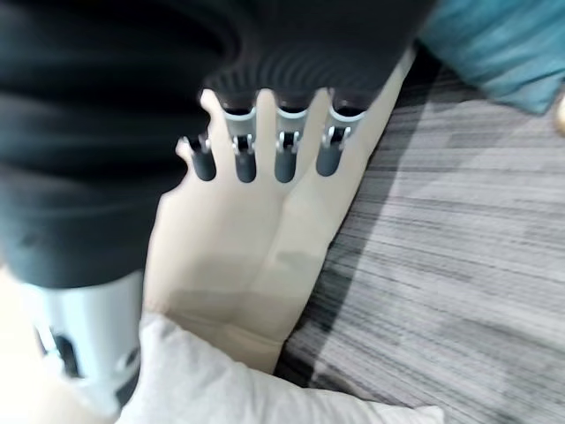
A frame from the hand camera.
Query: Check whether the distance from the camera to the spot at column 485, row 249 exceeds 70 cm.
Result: no
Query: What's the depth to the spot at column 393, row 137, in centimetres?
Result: around 62.4 cm
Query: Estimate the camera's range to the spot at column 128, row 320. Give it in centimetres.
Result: around 7.3 cm
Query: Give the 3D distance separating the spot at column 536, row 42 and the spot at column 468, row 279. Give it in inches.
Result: around 14.6 in
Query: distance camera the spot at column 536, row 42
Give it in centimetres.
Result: around 40.8 cm
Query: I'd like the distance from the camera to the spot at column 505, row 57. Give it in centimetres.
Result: around 43.6 cm
